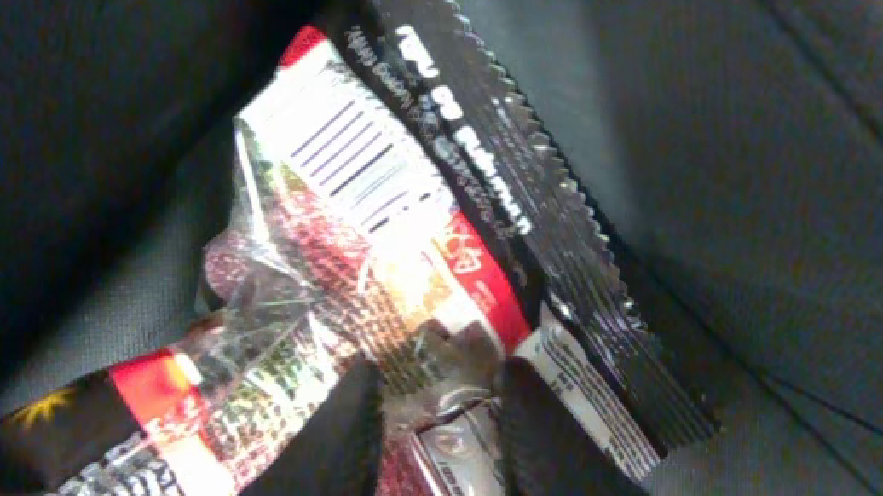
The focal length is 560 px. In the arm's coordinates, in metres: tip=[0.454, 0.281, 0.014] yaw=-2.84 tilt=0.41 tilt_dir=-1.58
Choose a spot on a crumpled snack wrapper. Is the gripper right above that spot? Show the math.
Crumpled snack wrapper: pixel (401, 341)
Where the gripper would land: (430, 403)
Gap right in the picture ≈ -0.005 m
Gap up in the picture ≈ 0.011 m
Picture right, in the arm's axes = (cos(yaw), sin(yaw)) = (cos(-2.84), sin(-2.84)) = (-0.955, -0.297)
Picture up, in the arm's axes = (-sin(yaw), cos(yaw)) = (0.297, -0.955)
Move = gap right * picture right + gap up * picture up = -0.005 * (-0.955, -0.297) + 0.011 * (0.297, -0.955) = (0.008, -0.009) m
Goal = tip + move = (0.454, 0.281) + (0.008, -0.009) = (0.462, 0.272) m
Distance to move = sqrt(0.008^2 + (-0.009)^2) = 0.012 m
Lined up (within 0.02 m)? 0.012 < 0.02, so yes
